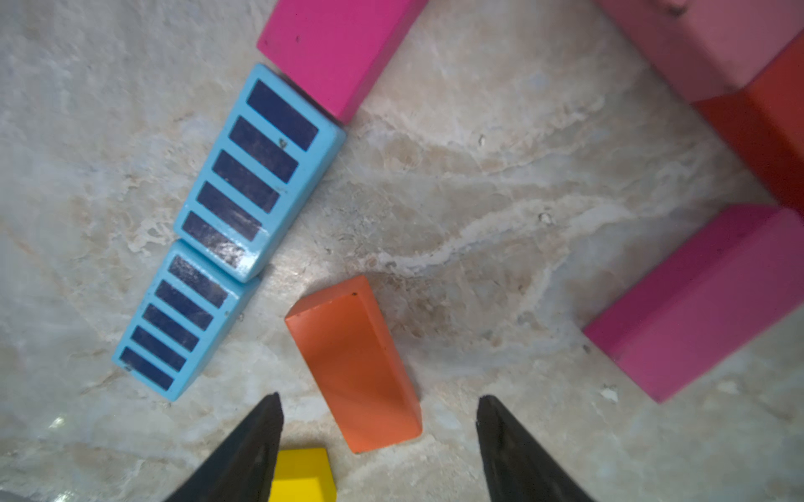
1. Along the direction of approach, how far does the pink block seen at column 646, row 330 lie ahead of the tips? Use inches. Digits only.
0.3
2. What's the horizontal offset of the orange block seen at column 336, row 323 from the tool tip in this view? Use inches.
left by 0.7
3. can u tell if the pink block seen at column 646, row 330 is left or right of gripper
right
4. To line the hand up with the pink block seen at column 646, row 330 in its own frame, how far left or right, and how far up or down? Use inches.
right by 3.3; up by 1.0
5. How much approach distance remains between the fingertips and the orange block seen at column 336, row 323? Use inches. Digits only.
0.6
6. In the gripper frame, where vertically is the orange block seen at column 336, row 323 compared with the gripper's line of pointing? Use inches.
up by 0.9
